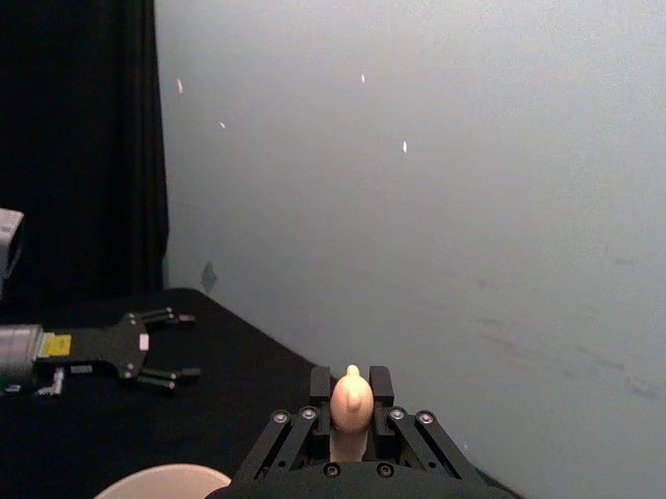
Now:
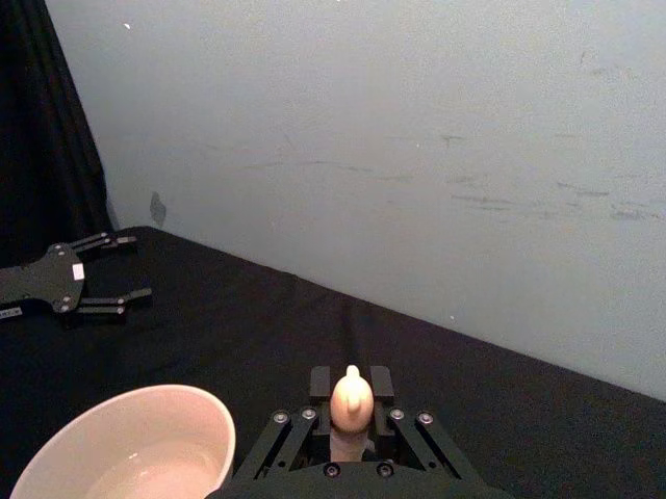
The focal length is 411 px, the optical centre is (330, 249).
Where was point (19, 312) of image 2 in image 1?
[90, 370]
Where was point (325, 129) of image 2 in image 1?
[374, 247]
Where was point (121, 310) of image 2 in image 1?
[172, 385]
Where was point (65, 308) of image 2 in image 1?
[127, 374]
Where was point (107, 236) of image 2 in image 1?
[172, 312]
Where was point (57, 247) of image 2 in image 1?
[131, 316]
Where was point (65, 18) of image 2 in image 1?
[171, 105]
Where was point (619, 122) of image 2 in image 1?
[638, 307]
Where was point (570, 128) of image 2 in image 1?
[593, 302]
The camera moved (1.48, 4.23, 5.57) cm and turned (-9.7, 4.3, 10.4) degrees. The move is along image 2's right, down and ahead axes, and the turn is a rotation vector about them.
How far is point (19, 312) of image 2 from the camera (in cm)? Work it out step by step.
In image 1: (90, 370)
Lens distortion: small
With the camera's turn undone = (90, 370) rotated by (9.7, -4.3, -10.4) degrees = (79, 345)
Disparity in x = 79 - 19 = 60 px
Pixels from centre = 79 - 330 = -251 px
Depth = (focal length · move right - pixels from centre · move ahead) / disparity = (411 · 1.48 - (-251) · 5.57) / 60 = (608.28 - (-1398.07)) / 60 = 2006.35 / 60 = 33.4 cm
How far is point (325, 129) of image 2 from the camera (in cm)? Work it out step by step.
In image 1: (374, 247)
Lens distortion: small
With the camera's turn undone = (374, 247) rotated by (9.7, -4.3, -10.4) degrees = (336, 172)
Disparity in y = 172 - 129 = 43 px
Pixels from centre = 172 - 249 = -77 px
Depth = (focal length · move down - pixels from centre · move ahead) / disparity = (411 · 4.23 - (-77) · 5.57) / 43 = (1738.53 - (-428.89)) / 43 = 2167.42 / 43 = 50.4 cm
